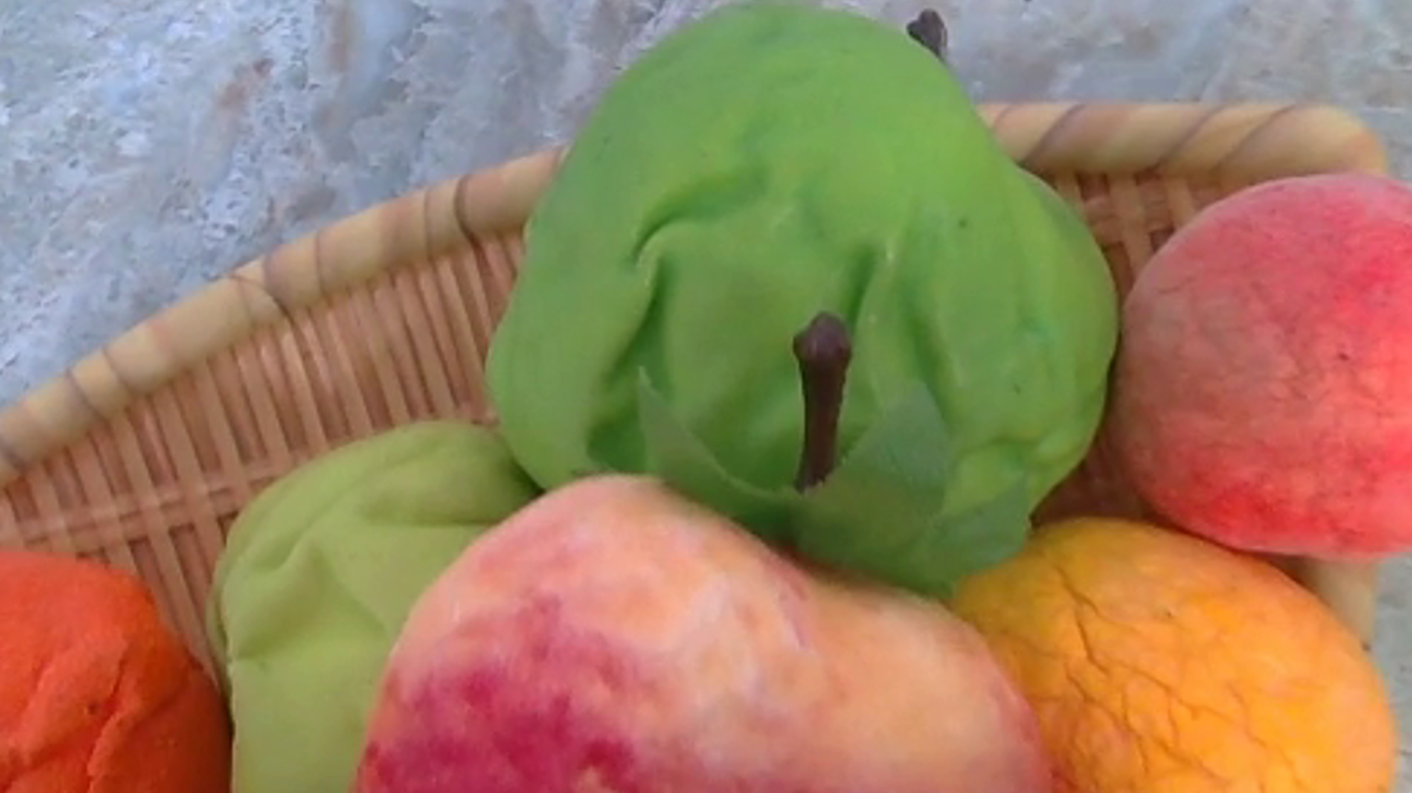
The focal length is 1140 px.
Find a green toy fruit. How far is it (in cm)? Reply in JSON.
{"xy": [785, 167], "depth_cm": 10.9}
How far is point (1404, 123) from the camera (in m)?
0.188
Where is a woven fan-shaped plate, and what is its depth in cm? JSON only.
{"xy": [353, 332], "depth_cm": 17.5}
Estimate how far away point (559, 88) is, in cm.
19.7
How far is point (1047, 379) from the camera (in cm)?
11.9
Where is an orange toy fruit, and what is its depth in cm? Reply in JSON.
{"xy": [1210, 710], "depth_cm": 11.3}
